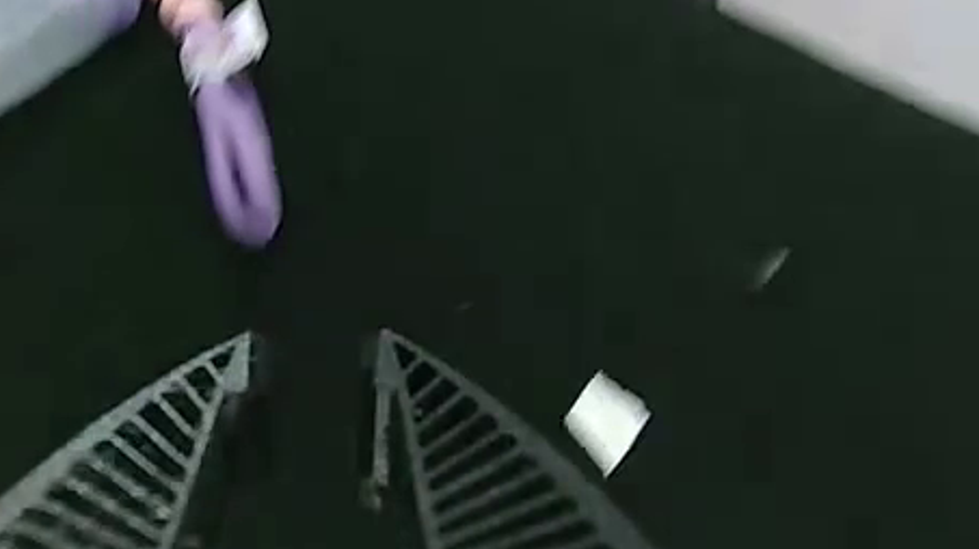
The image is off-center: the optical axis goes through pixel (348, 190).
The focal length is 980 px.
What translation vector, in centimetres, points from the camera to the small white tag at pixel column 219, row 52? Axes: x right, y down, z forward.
-4.1, -4.6, 31.1
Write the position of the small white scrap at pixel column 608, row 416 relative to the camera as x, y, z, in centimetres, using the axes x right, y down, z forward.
7.9, 6.7, 29.9
